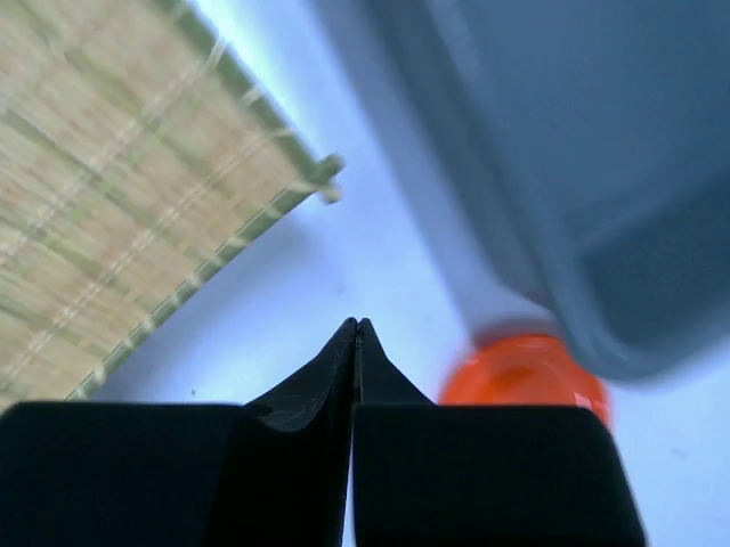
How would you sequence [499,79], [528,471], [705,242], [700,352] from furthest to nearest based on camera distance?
[499,79] > [705,242] > [700,352] > [528,471]

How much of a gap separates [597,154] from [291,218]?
0.261 m

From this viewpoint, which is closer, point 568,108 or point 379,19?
point 379,19

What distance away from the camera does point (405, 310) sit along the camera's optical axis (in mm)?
355

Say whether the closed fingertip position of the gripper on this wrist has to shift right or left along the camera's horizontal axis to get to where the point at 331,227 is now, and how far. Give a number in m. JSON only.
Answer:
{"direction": "left", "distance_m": 0.027}

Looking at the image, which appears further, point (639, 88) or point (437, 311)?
point (639, 88)

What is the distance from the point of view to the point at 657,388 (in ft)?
1.341

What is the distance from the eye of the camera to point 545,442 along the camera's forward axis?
32 millimetres

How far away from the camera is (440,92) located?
214mm

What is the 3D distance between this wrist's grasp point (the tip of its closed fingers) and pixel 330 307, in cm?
19.5

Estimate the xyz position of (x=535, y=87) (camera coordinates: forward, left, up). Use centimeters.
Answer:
(36.3, -13.1, 14.9)

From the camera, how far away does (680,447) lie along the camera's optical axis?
41.6 cm

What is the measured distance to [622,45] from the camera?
0.378 m

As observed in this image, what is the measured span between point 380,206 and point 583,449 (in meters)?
0.322

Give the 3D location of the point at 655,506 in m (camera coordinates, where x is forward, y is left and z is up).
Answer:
(0.412, -0.261, -0.220)

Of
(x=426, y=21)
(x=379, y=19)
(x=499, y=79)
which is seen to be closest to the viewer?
(x=426, y=21)

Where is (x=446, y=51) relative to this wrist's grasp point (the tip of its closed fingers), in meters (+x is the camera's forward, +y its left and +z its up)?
(0.056, -0.039, 0.120)

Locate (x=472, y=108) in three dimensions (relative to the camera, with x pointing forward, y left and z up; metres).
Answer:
(0.209, -0.046, 0.076)

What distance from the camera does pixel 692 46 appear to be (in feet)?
1.287

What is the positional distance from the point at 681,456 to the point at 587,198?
262 mm

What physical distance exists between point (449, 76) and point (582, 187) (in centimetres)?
21.8

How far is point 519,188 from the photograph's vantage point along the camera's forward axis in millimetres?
215

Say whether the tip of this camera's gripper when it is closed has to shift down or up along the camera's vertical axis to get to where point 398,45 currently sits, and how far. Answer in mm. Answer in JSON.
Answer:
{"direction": "up", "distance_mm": 155}

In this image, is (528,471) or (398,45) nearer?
(528,471)

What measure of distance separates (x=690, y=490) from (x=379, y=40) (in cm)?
48.4

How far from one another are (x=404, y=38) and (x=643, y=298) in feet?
0.701

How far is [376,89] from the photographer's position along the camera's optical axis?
1.127ft
